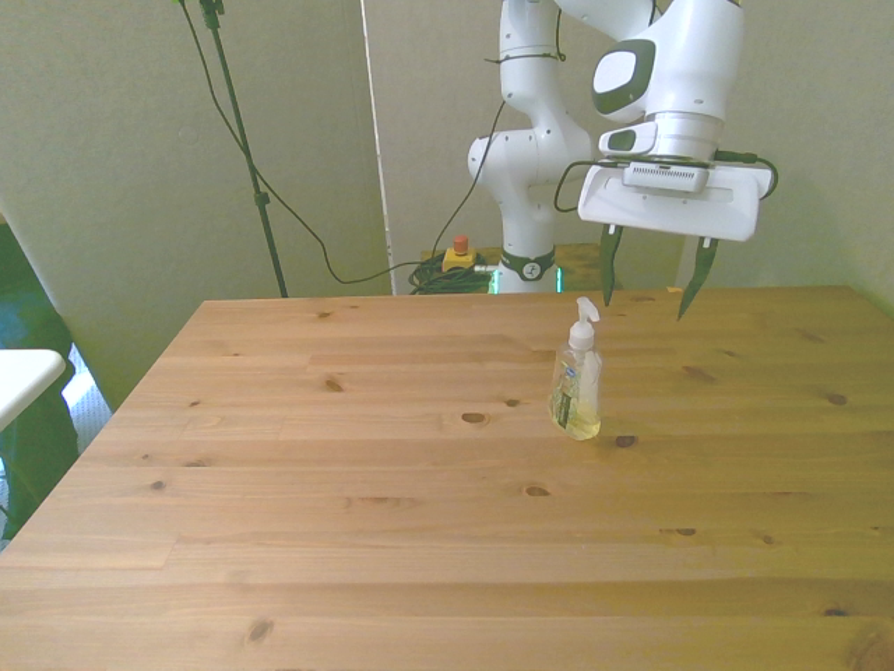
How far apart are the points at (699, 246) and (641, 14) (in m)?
0.372
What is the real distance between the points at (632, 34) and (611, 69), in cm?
17.7
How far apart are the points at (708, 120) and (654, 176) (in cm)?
7.7
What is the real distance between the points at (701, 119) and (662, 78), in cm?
6.5
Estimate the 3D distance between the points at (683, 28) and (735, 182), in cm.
17.2
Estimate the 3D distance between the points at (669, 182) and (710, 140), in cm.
5.8
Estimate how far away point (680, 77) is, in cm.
58.8
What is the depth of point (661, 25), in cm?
61.6
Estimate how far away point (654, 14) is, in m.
0.756
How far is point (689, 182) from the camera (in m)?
0.617
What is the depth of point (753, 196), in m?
0.586
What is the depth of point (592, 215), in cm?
67.1
